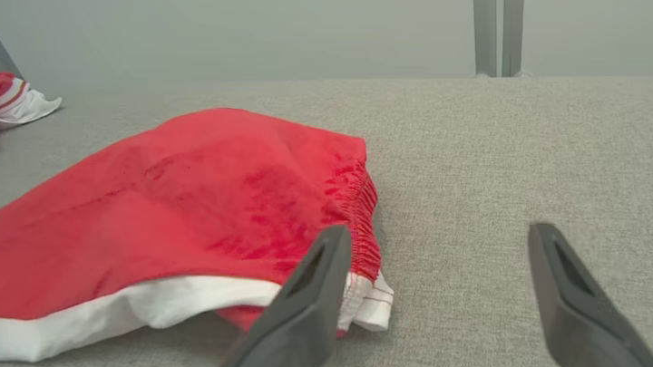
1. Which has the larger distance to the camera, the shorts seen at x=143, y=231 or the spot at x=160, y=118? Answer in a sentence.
Of the shorts seen at x=143, y=231 and the spot at x=160, y=118, the one with the larger depth is the spot at x=160, y=118.
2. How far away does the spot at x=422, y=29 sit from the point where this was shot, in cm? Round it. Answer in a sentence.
In camera coordinates, the spot at x=422, y=29 has a depth of 73cm.
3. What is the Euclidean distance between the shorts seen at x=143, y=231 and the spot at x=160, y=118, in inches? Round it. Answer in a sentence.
The shorts seen at x=143, y=231 and the spot at x=160, y=118 are 10in apart.
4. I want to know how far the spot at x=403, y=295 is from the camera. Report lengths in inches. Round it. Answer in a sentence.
Measured from the camera, the spot at x=403, y=295 is 9in away.
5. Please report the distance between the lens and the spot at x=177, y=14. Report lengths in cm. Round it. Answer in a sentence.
Looking through the camera, the spot at x=177, y=14 is about 88cm away.
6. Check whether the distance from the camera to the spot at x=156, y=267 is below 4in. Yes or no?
no
